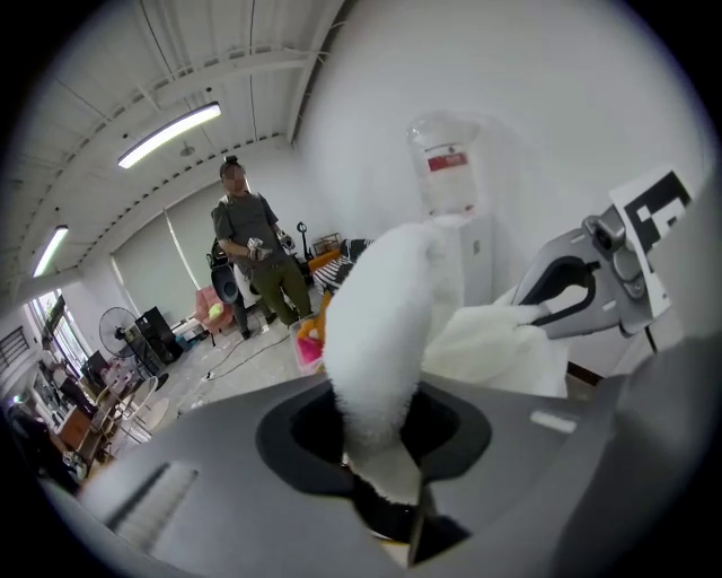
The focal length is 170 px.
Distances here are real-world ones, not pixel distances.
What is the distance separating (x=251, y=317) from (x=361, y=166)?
2.715 meters

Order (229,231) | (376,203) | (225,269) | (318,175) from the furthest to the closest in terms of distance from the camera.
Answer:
(318,175) > (225,269) > (376,203) > (229,231)

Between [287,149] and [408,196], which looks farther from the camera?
[287,149]

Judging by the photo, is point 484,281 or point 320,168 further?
point 320,168

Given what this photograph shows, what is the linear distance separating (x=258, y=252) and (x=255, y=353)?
4.047 ft

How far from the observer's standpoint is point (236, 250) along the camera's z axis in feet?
3.404

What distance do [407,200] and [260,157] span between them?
297.0 centimetres

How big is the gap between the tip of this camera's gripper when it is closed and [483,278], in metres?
0.888

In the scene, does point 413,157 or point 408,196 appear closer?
point 413,157

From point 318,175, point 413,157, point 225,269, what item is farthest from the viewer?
point 318,175

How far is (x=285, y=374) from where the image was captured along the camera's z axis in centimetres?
128.5

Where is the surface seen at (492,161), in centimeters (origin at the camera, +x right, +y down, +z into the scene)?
(57.2, -56.3, 53.9)

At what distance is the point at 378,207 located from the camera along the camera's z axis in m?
1.471

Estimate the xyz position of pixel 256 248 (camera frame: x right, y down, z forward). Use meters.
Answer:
(-0.761, -0.277, 1.064)

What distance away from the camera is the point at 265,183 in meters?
2.471

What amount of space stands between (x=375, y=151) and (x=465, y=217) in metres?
1.012

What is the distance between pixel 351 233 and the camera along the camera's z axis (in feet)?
7.217

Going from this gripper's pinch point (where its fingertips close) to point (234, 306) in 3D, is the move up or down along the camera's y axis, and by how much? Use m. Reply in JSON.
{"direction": "down", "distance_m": 0.202}

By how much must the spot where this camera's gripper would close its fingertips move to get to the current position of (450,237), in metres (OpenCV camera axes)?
(0.357, -0.266, 0.542)

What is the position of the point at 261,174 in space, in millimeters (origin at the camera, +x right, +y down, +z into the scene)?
(-1824, -2016, 2391)

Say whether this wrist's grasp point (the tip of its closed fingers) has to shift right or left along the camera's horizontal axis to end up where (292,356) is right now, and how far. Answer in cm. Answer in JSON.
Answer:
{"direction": "left", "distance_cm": 69.2}

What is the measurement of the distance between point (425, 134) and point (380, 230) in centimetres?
108.5

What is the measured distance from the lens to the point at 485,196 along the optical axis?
65.4 cm

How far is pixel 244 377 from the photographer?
1.331m

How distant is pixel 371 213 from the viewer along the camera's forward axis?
1.607 meters

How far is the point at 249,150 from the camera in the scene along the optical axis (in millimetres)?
2149

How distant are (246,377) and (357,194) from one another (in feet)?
7.133
